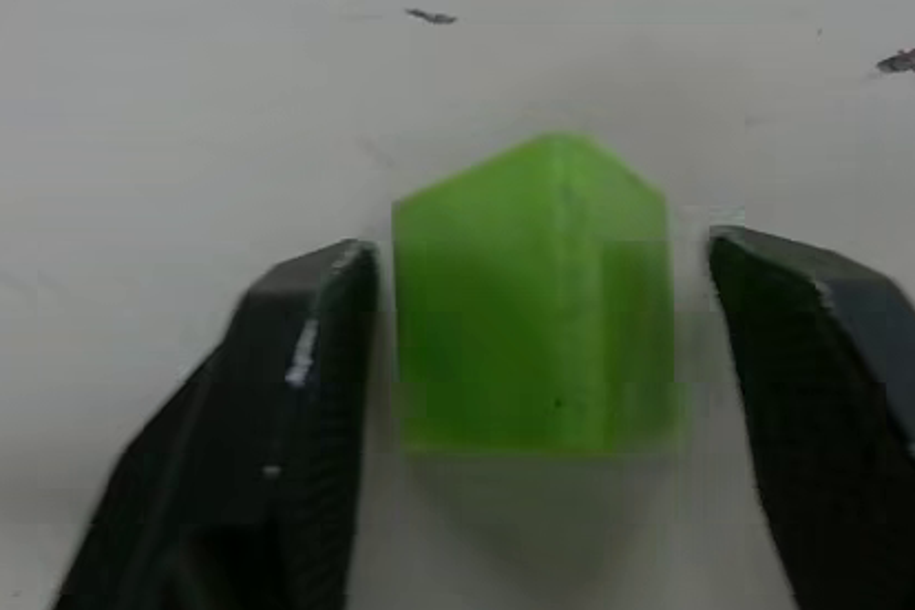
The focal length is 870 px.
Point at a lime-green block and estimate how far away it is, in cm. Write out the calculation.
Position in the image: (533, 277)
Endpoints: (523, 144), (544, 452)
Span in pixels = √((544 − 523)² + (452 − 144)²) = 309 px
Physical span ≈ 3.1 cm
Distance = focal length × physical span ÷ span in pixels = 870 × 3.1 ÷ 309 = 8.7 cm
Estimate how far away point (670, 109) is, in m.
0.103
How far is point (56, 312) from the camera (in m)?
0.098
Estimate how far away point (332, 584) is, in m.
0.076
